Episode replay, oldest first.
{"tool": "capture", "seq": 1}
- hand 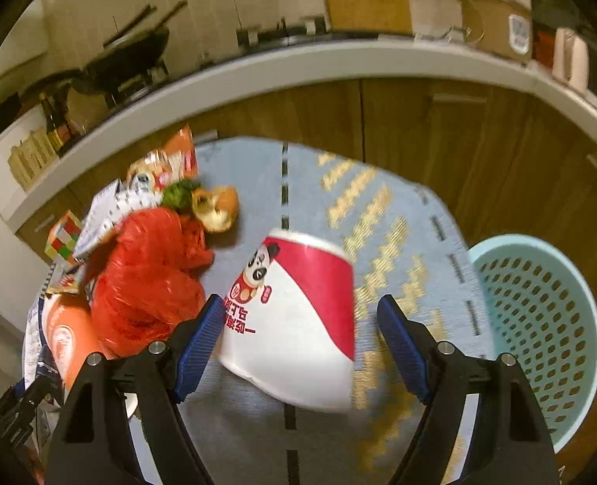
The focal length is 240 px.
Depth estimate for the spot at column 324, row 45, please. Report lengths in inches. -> 10.3
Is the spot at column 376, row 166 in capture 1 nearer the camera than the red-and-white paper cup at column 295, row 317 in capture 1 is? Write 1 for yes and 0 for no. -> 0
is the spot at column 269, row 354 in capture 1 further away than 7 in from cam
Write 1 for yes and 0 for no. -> 0
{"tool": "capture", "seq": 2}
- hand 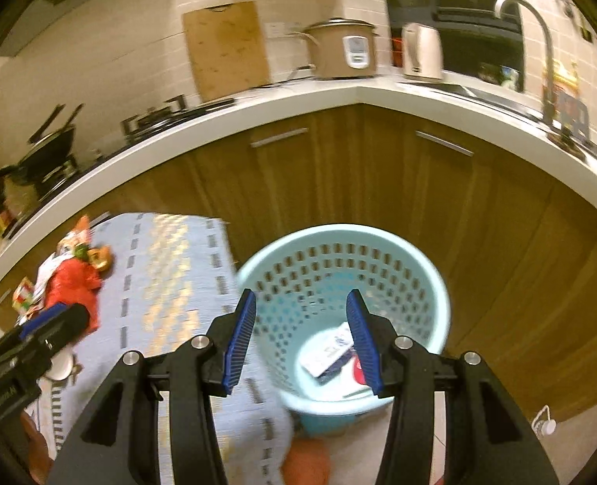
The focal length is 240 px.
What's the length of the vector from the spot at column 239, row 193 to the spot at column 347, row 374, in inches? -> 18.3
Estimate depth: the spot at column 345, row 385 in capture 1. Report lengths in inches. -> 3.8
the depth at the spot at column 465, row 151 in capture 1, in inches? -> 16.0
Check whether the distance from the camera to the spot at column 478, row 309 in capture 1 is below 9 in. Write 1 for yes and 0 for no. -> 1
